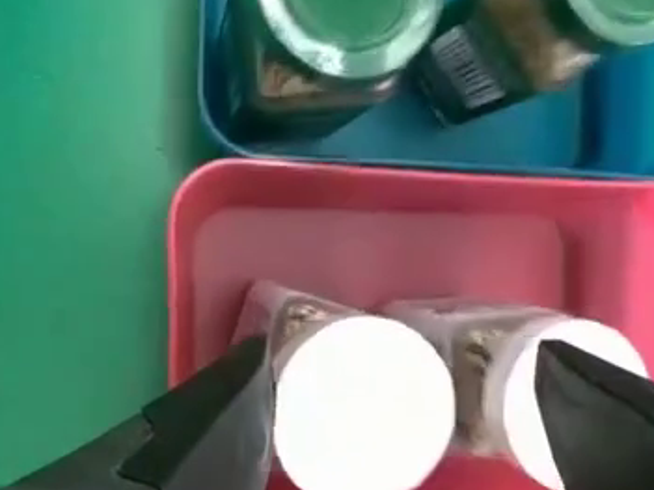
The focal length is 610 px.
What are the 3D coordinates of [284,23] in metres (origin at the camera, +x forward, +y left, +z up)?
(0.137, 0.009, 0.049)

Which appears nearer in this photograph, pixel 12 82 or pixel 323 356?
pixel 323 356

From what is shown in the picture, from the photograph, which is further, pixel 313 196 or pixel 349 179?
pixel 313 196

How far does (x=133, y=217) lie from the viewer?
0.230 metres

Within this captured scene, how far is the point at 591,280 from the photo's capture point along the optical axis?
0.255 meters

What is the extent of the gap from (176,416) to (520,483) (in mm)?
198

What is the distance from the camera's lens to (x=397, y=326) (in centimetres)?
14.7

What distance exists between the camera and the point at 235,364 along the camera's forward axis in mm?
94

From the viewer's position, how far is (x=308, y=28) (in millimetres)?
138

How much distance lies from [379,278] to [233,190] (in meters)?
0.077

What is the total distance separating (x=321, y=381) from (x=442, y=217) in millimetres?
137

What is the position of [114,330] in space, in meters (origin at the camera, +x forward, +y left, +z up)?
(0.229, 0.079, -0.032)

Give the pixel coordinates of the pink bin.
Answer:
(189, 295)

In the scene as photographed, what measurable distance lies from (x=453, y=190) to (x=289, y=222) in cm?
6.8

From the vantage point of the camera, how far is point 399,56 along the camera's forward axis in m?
0.143

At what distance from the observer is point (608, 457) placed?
78 mm

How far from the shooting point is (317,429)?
0.138 m

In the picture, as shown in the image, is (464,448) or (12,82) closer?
(464,448)
